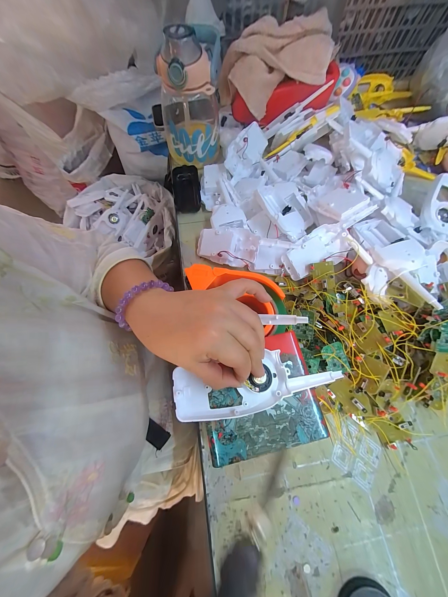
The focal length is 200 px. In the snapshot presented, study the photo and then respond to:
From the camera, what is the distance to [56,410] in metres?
0.182

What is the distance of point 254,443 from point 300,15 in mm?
703

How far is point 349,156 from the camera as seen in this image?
358mm

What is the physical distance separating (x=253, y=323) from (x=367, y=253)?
9.14 inches

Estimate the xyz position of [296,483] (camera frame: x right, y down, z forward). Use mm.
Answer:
(92, 235, 258)

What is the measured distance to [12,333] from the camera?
163 millimetres

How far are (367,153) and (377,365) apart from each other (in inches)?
13.50

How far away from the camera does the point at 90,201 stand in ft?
1.945

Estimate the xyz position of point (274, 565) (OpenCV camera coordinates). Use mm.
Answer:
(58, 302, 230)

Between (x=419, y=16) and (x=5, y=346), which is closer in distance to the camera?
(x=5, y=346)

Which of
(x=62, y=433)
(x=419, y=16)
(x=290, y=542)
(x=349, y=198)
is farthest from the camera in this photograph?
(x=419, y=16)

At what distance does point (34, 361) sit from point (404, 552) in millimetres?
450

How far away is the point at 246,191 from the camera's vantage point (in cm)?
38.9

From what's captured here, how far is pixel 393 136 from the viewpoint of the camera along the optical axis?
40.2 centimetres

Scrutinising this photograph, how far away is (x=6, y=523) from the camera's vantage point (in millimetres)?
142

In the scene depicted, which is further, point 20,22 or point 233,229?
point 20,22

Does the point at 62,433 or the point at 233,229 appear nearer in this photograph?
the point at 62,433

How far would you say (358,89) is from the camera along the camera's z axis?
488mm

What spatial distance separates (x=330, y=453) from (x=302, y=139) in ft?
1.793

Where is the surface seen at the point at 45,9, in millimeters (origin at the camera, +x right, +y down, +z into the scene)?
(-388, -627, 441)

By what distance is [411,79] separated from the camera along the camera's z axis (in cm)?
49.2

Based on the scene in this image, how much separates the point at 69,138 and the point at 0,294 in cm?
89.0

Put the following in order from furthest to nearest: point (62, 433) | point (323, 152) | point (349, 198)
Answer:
1. point (323, 152)
2. point (349, 198)
3. point (62, 433)
